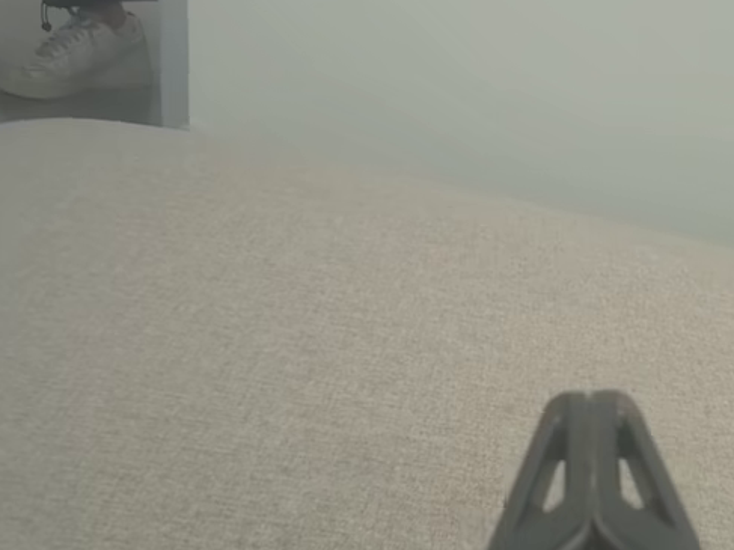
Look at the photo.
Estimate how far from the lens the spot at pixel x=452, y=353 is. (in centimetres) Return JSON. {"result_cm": 31.3}
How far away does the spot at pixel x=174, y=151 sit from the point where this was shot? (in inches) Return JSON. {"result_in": 19.4}
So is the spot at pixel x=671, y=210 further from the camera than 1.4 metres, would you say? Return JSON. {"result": false}
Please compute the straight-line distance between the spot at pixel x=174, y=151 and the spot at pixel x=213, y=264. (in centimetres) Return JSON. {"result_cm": 14.8}
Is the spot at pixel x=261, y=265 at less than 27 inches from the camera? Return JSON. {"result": true}
